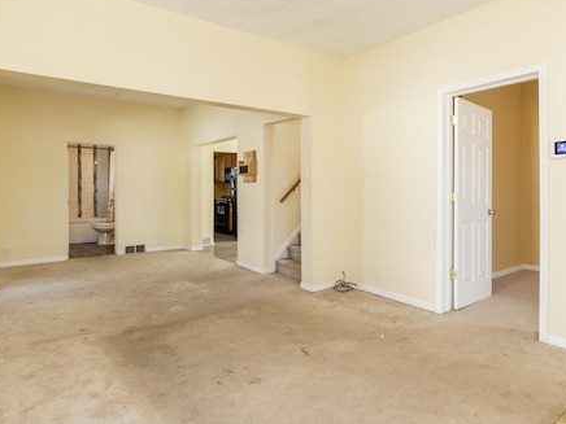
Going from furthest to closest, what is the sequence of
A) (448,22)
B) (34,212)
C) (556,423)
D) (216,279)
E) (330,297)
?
(34,212), (216,279), (330,297), (448,22), (556,423)

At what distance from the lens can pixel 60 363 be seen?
9.11ft

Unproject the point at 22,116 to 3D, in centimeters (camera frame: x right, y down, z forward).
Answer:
(-404, -151, 619)

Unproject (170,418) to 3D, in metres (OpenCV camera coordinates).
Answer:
(-0.58, 1.07, 2.11)

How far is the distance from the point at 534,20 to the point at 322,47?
2017 millimetres

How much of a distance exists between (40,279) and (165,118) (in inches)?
142

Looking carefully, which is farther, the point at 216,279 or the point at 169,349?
the point at 216,279

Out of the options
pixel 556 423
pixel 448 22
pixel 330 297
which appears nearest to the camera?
pixel 556 423

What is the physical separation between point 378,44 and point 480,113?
1319mm

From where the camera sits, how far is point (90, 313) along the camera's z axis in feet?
12.6

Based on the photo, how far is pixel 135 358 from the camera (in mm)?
2836

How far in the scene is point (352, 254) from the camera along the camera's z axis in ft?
15.1

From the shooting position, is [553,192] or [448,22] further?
[448,22]

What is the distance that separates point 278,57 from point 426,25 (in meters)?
1.50

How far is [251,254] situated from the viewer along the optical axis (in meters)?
5.87

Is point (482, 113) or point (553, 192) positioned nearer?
point (553, 192)

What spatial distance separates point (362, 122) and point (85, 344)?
11.3ft

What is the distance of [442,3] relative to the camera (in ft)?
10.1

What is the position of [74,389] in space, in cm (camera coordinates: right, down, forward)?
(-124, 105, 243)

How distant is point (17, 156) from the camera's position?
6178 millimetres

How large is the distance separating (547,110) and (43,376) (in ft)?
13.1

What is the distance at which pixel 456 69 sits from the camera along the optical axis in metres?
3.40

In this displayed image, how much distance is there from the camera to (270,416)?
2090 mm
